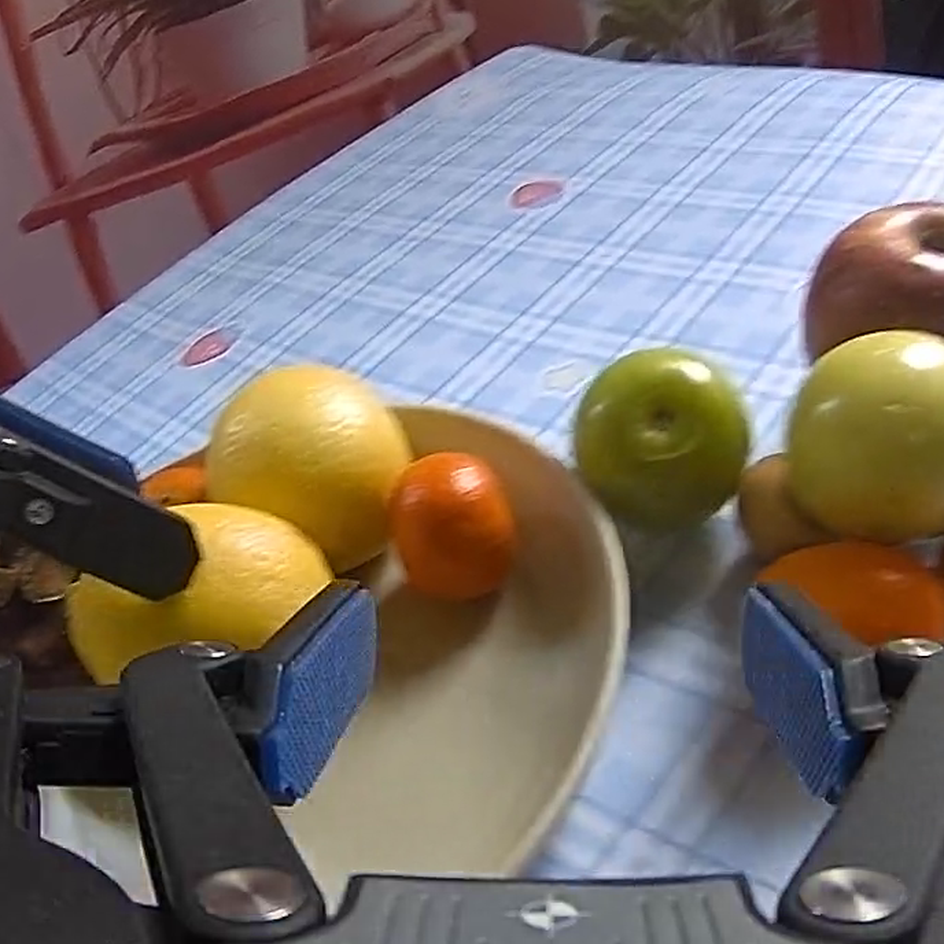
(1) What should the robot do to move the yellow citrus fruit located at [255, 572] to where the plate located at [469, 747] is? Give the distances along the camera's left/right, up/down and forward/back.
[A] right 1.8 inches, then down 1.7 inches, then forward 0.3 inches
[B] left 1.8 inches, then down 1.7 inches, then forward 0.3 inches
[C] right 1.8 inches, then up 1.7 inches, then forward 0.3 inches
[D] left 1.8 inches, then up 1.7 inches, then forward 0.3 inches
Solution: A
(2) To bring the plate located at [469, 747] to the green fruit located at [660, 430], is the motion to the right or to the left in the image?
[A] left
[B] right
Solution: B
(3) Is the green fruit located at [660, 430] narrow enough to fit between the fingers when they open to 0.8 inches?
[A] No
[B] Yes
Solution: A
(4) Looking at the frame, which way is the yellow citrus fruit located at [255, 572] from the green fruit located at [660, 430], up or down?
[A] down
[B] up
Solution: A
